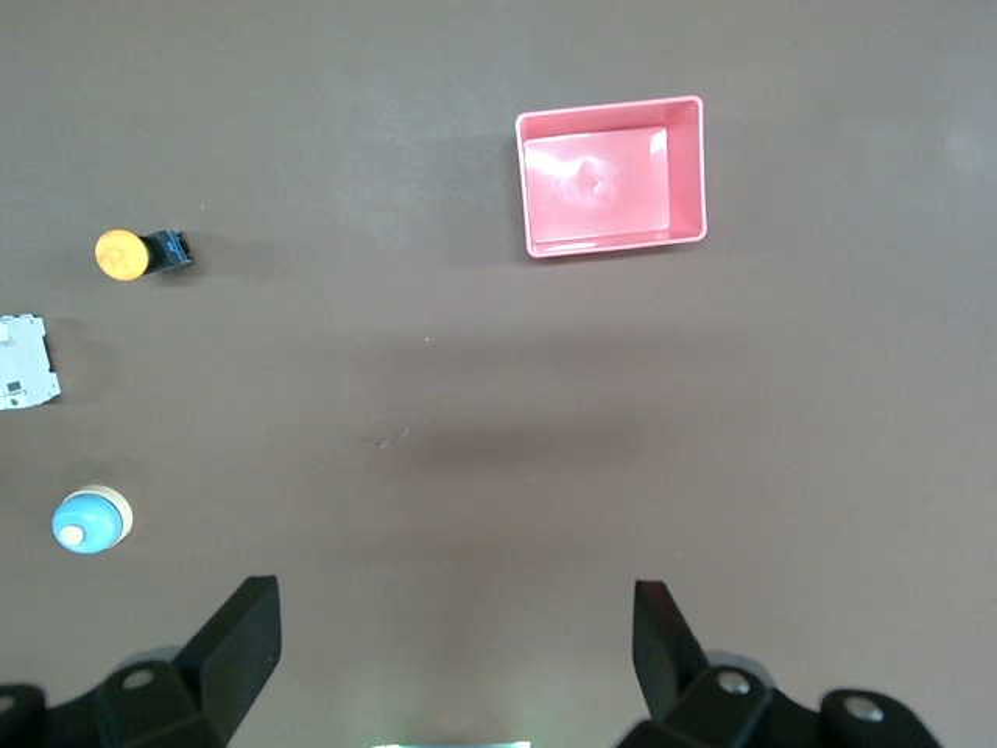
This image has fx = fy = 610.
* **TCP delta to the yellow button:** Left 27.8 centimeters, then up 11.9 centimeters, then forward 31.9 centimeters.
